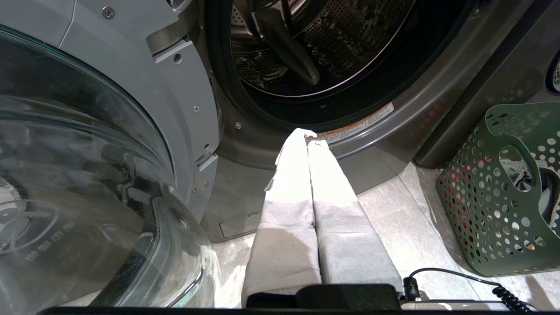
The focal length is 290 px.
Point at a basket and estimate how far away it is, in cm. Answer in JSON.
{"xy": [496, 176], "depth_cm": 64.1}
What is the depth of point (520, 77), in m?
0.633
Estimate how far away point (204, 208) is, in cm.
42.5
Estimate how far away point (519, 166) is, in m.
0.702
